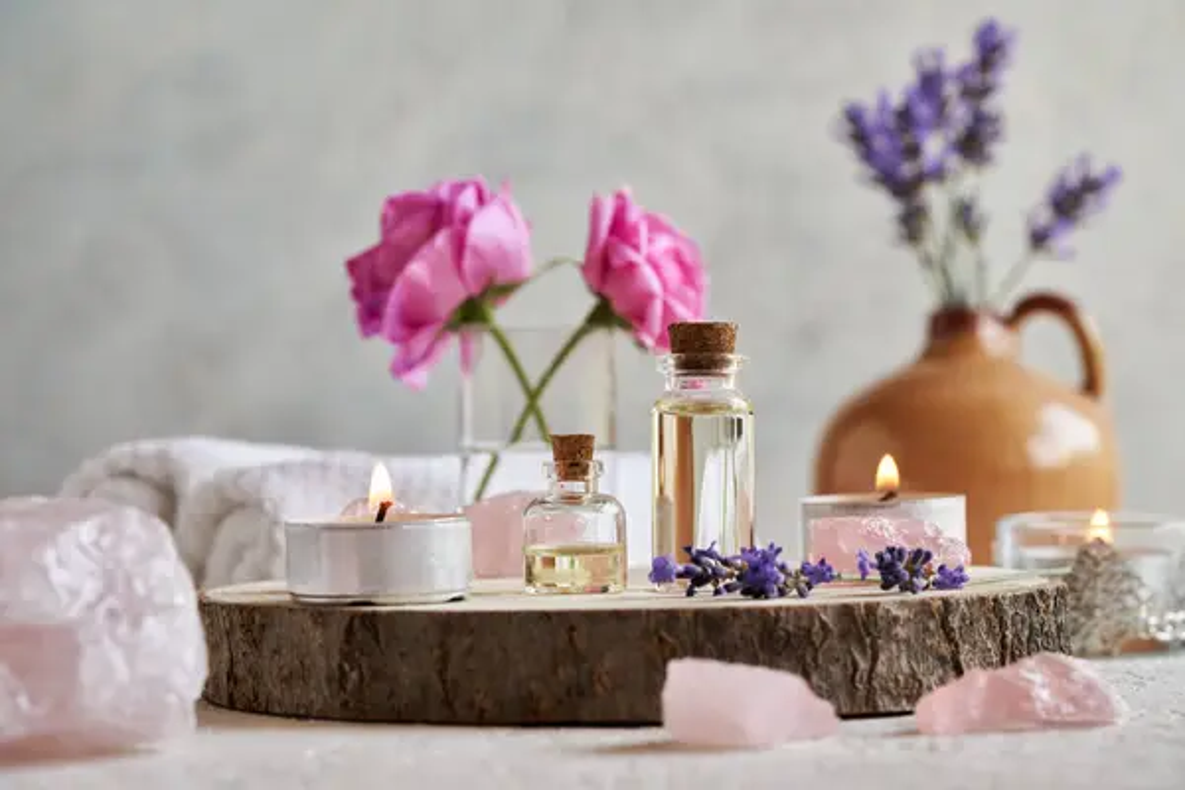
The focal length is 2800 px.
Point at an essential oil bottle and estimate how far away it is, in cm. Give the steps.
Location: (702, 445)
Endpoints: (702, 322), (702, 546)
Apparent size = 546 - 322 = 224 px
True size: about 4.7 cm
Depth = focal length * true size / apparent size = 2800 * 4.7 / 224 = 58.8 cm
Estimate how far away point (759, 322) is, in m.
1.031
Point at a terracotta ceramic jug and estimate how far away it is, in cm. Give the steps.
Location: (984, 425)
Endpoints: (822, 441), (1106, 413)
Apparent size = sqrt((1106 - 822)^2 + (441 - 413)^2) = 285 px
True size: about 8.8 cm
Depth = focal length * true size / apparent size = 2800 * 8.8 / 285 = 86.5 cm
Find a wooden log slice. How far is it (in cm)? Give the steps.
Location: (605, 648)
Endpoints: (214, 666), (1061, 631)
Apparent size = sqrt((1061 - 214)^2 + (666 - 631)^2) = 848 px
True size: about 16.5 cm
Depth = focal length * true size / apparent size = 2800 * 16.5 / 848 = 54.5 cm
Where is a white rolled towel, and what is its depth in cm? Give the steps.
Location: (291, 492)
Endpoints: (178, 542), (457, 459)
Apparent size = sqrt((457 - 178)^2 + (542 - 459)^2) = 291 px
True size: about 8.1 cm
Depth = focal length * true size / apparent size = 2800 * 8.1 / 291 = 77.9 cm
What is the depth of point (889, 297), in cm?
104.7
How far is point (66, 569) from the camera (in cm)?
51.8
